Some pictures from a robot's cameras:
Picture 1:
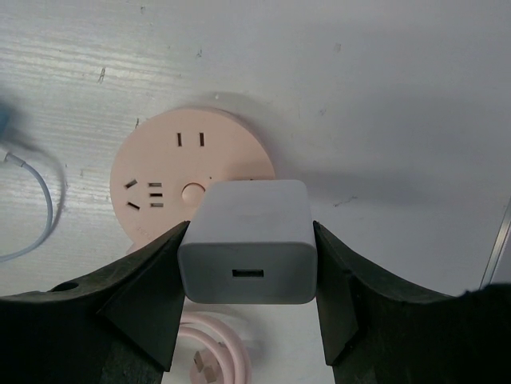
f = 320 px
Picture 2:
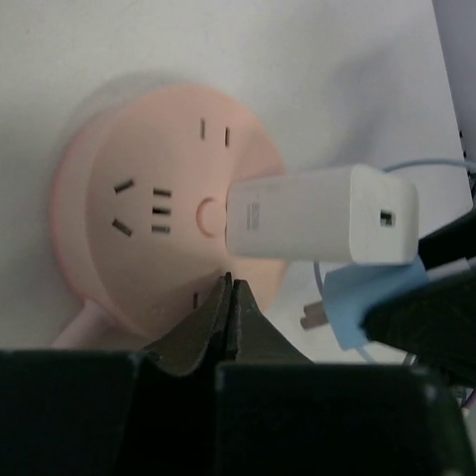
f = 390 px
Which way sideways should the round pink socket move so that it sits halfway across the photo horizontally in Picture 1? right
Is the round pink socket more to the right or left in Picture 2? left
